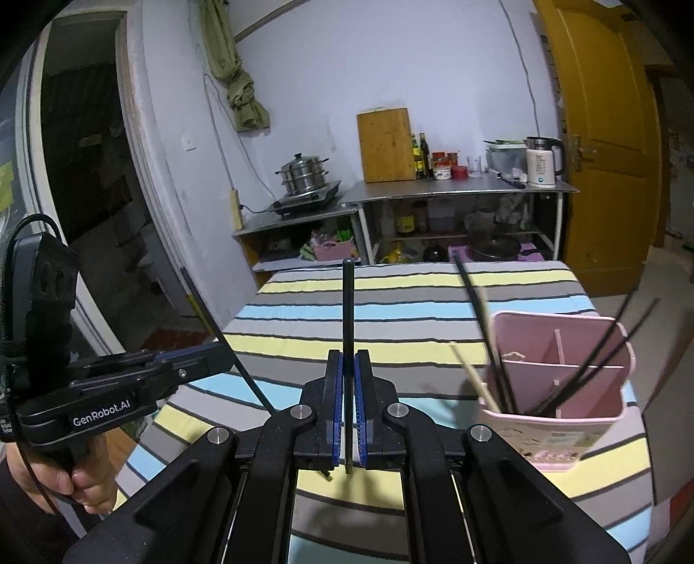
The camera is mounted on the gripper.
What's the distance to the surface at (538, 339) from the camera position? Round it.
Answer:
roughly 8 in
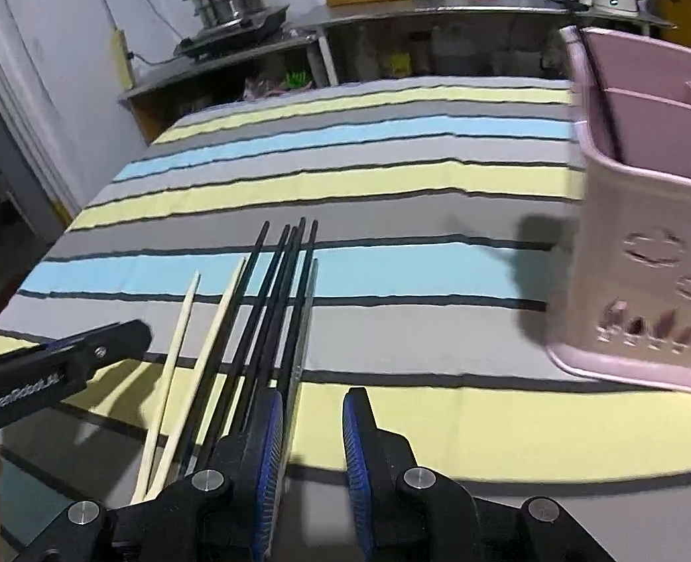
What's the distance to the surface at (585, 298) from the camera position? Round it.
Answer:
roughly 6 in
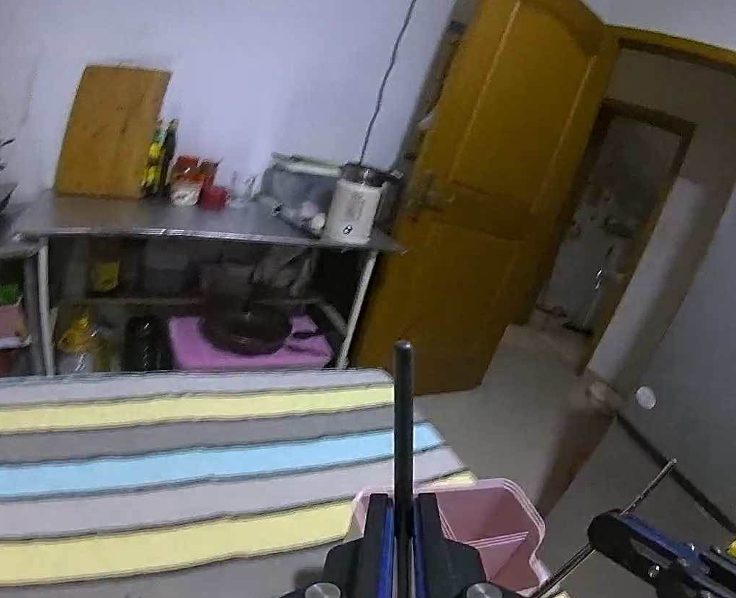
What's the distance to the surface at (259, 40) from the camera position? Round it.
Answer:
roughly 54 in
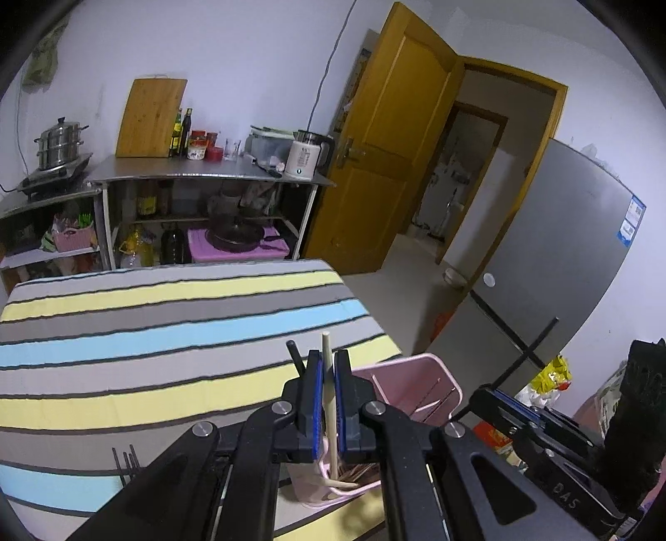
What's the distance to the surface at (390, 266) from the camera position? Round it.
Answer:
roughly 94 in
